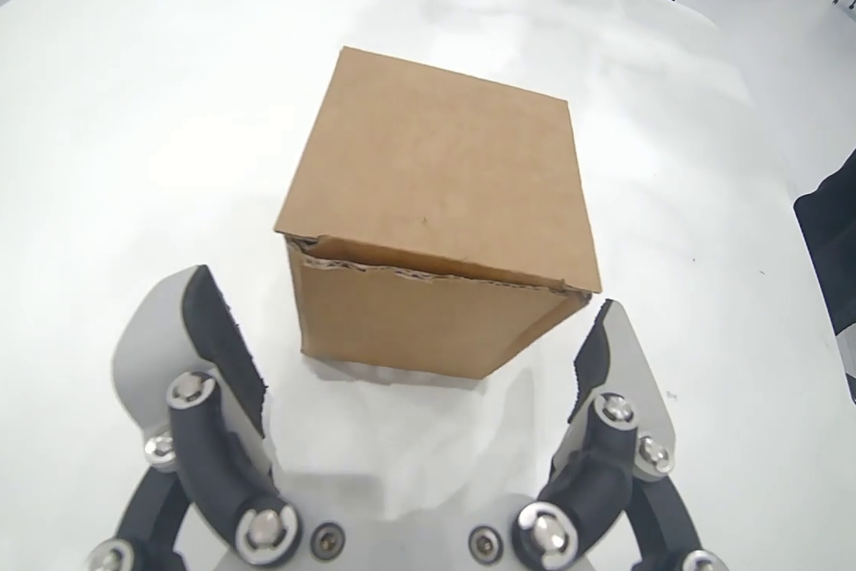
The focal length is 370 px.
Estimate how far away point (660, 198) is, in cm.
24.1
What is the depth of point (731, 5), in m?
2.620
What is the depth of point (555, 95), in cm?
27.6
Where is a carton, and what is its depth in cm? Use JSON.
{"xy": [437, 219], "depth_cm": 9.4}
